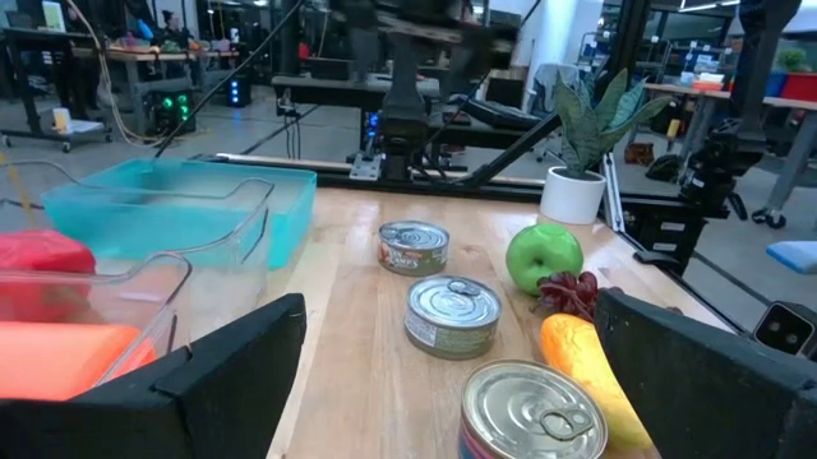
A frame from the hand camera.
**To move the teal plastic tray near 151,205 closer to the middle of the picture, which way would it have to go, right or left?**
right

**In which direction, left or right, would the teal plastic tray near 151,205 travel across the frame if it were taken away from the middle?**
left

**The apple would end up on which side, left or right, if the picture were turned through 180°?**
left

